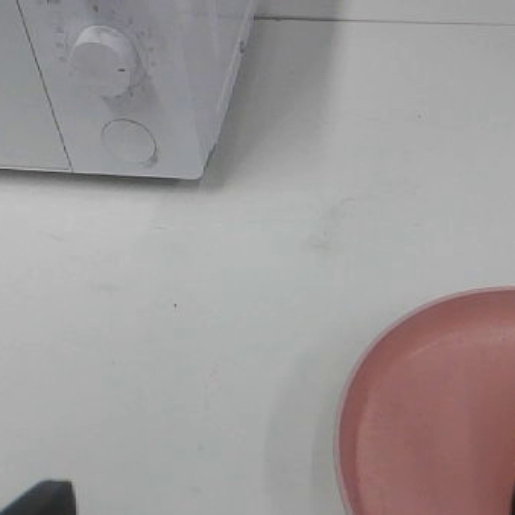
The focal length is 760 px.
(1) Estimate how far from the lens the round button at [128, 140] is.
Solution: 503 millimetres
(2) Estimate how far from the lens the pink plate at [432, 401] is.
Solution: 402 millimetres
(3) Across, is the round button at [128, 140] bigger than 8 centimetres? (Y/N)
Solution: N
